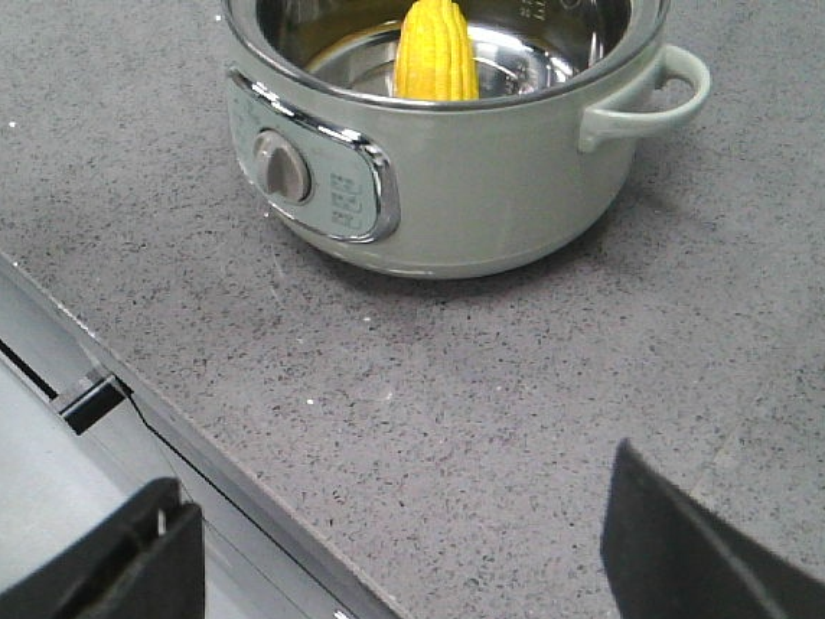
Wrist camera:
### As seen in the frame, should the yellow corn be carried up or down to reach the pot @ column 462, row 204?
down

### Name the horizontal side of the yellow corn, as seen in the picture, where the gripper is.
left

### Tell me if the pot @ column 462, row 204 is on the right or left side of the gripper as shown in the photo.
right

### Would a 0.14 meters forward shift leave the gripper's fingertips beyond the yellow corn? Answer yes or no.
no

